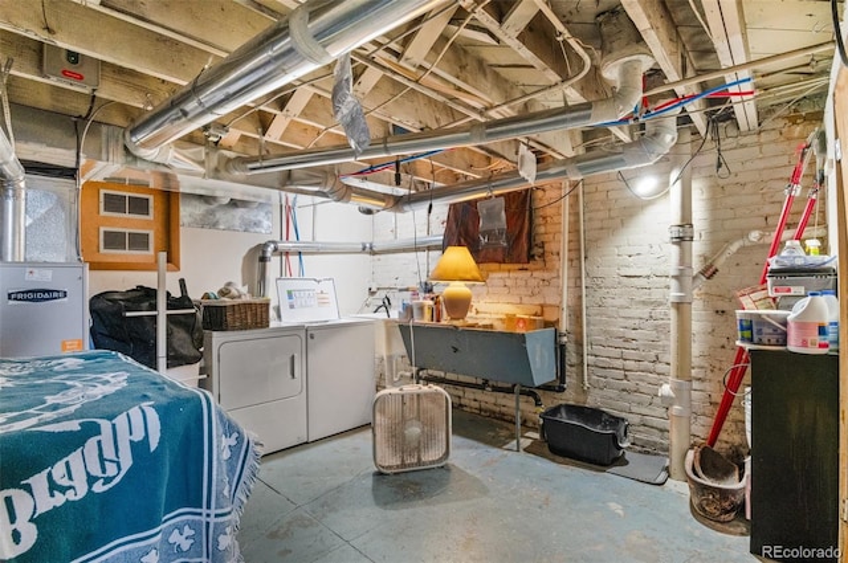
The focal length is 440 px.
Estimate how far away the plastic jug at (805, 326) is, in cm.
191.8
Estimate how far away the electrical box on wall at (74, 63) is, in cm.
206.4
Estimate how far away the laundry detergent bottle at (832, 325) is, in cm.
190.1
